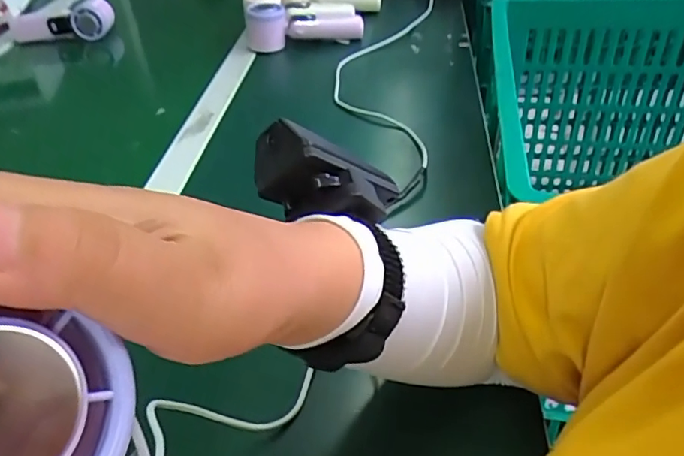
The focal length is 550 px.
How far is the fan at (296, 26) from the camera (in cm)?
81.2
